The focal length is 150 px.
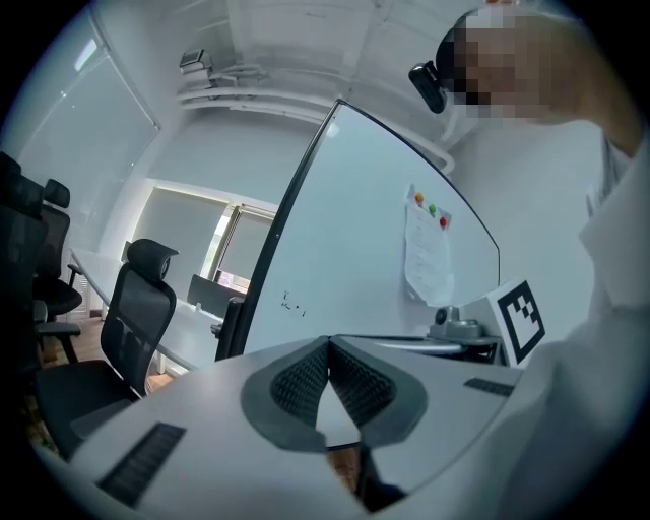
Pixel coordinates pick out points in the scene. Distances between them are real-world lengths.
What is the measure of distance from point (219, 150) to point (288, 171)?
82.7 centimetres

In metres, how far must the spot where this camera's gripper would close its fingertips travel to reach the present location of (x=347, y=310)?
0.165

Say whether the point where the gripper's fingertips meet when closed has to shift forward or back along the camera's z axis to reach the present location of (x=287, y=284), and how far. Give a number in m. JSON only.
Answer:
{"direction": "forward", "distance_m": 0.128}

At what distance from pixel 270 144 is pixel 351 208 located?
1.587 metres

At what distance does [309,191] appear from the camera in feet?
0.860

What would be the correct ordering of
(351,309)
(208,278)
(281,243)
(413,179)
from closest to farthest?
(281,243) → (351,309) → (413,179) → (208,278)

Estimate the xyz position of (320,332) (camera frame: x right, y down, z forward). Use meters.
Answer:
(-0.009, 0.124, 0.248)

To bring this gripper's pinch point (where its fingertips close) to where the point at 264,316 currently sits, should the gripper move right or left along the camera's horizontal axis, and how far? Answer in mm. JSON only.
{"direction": "left", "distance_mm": 103}

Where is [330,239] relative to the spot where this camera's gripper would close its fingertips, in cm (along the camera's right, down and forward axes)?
(0.1, -9.1, 15.7)

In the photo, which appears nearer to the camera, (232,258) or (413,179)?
(413,179)

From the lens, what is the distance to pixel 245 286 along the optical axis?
1.286 m

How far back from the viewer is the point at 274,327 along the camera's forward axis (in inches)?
8.84

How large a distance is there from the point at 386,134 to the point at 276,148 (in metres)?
1.366

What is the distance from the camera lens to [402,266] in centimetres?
31.7

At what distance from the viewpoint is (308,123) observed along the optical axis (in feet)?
4.408

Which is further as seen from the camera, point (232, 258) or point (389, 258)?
point (232, 258)

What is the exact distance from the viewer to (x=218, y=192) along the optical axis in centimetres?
118.0

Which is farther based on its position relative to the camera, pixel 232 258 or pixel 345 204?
pixel 232 258

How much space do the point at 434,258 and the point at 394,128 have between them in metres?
1.478

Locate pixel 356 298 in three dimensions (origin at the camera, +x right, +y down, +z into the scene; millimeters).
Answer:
(58, 70, 275)

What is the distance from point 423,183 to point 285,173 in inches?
48.71

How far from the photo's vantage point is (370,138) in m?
0.330

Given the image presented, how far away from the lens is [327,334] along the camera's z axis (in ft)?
0.824

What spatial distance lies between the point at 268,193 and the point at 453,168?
1857mm

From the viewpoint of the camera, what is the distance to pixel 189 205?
1.243 meters

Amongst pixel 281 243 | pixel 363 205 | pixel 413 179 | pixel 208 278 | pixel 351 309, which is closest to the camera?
pixel 281 243

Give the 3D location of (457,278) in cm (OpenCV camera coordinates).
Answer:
(42.3, 5.9, 40.0)
